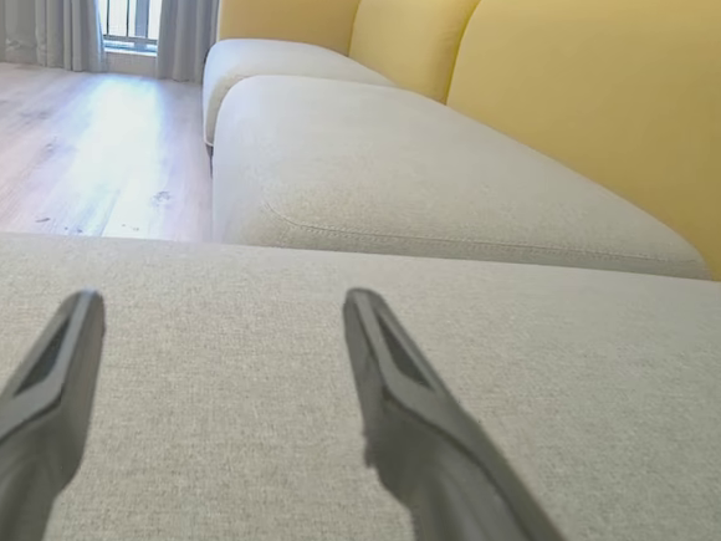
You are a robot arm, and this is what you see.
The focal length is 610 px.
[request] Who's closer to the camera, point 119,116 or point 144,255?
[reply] point 144,255
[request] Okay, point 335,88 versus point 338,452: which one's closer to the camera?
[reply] point 338,452
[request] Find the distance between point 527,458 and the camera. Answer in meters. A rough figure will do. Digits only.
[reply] 0.3
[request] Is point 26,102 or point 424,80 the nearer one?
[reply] point 424,80
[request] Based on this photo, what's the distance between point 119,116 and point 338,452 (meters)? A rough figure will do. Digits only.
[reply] 2.5
